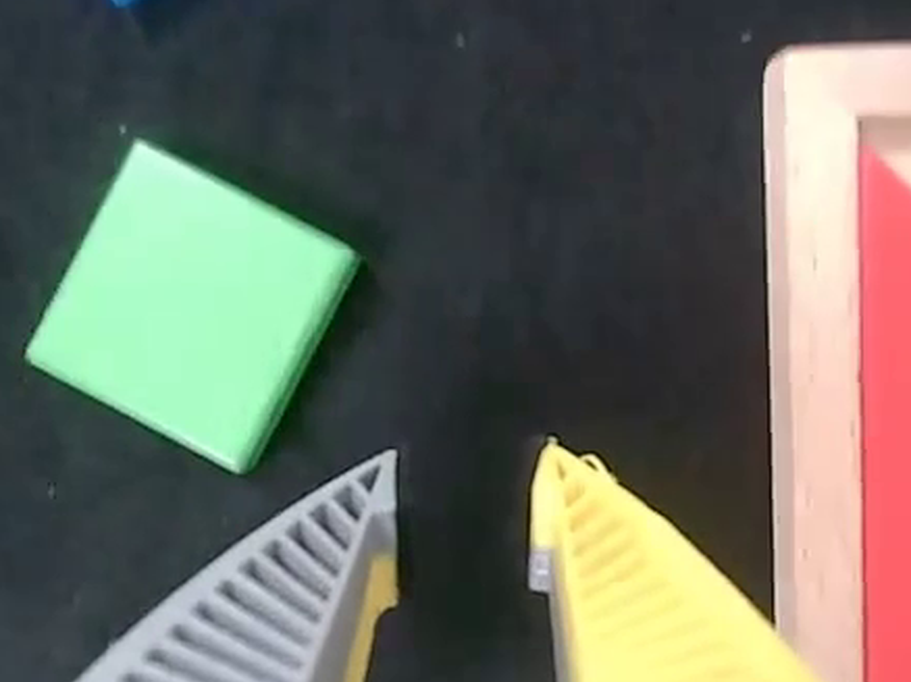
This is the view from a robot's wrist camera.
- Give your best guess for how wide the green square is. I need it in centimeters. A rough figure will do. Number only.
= 4
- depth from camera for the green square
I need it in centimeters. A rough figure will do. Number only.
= 13
